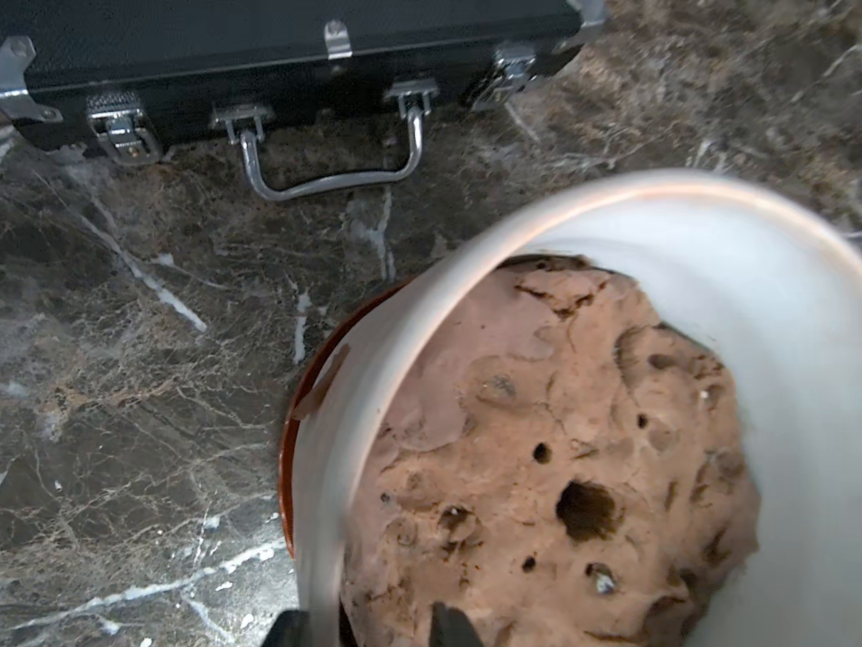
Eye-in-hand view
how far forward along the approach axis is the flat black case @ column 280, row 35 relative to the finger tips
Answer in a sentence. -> The approach depth from the fingertips to the flat black case @ column 280, row 35 is about 0.192 metres.
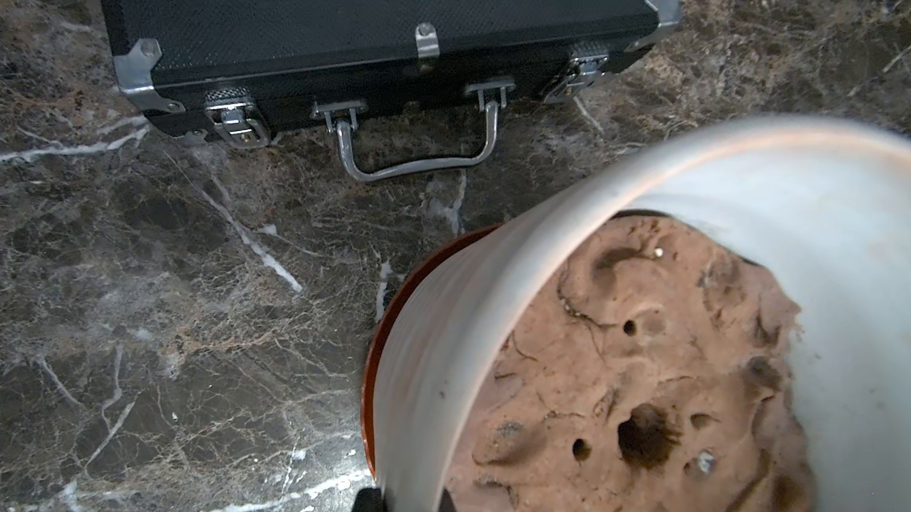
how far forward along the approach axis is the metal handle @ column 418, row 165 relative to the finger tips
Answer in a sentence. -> The approach depth from the fingertips to the metal handle @ column 418, row 165 is about 0.186 metres.
